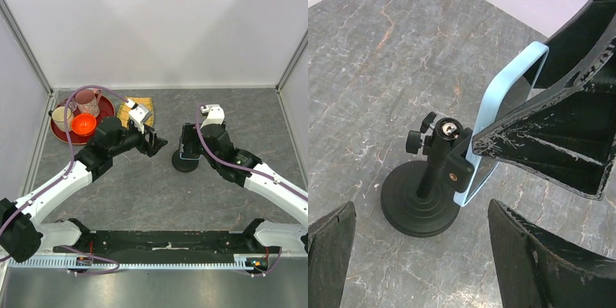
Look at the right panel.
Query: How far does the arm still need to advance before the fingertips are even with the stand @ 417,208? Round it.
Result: About 5 inches
